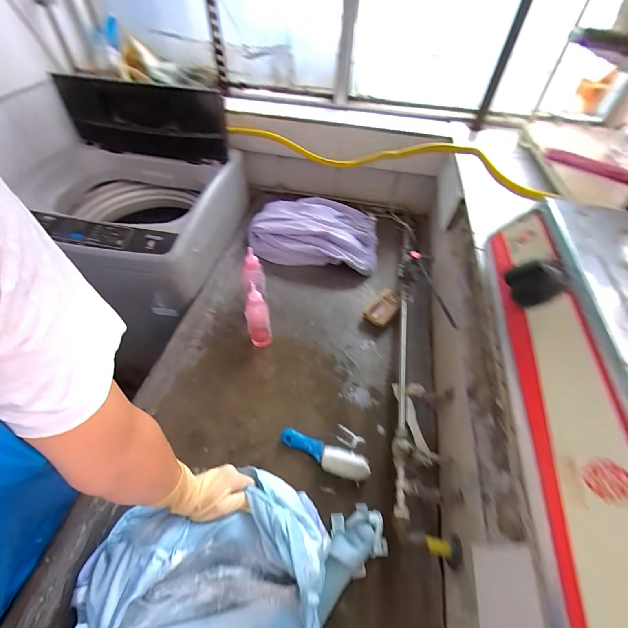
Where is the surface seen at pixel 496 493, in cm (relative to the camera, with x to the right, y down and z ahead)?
(20.5, 20.2, 34.0)

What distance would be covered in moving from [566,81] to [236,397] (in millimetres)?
1116

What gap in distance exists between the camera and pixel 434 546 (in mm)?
441

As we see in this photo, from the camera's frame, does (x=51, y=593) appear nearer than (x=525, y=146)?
Yes

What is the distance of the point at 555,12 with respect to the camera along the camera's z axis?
0.663 meters

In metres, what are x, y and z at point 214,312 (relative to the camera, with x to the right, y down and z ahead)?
(-0.249, -0.004, 0.751)

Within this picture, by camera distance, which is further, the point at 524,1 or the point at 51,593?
the point at 524,1

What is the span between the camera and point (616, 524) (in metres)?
0.211

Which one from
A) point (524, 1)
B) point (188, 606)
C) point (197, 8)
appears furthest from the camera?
point (197, 8)

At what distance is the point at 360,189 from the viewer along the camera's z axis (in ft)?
3.295

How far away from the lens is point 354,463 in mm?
530

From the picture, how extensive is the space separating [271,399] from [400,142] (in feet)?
2.571

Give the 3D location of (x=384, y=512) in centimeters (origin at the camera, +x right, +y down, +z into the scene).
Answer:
(12.2, 34.2, 51.8)

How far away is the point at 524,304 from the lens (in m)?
0.354

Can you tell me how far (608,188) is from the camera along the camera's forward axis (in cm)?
62.8

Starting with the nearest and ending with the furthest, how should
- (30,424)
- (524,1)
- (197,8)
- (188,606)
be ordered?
(30,424) < (188,606) < (524,1) < (197,8)

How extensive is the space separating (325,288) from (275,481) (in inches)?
20.29

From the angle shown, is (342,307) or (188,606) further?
(342,307)

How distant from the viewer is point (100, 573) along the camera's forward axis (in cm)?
40.1

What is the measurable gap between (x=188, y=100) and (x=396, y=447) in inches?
36.72

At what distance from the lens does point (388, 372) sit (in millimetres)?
682

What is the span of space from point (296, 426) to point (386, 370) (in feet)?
0.783

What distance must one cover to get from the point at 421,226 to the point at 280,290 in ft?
1.882
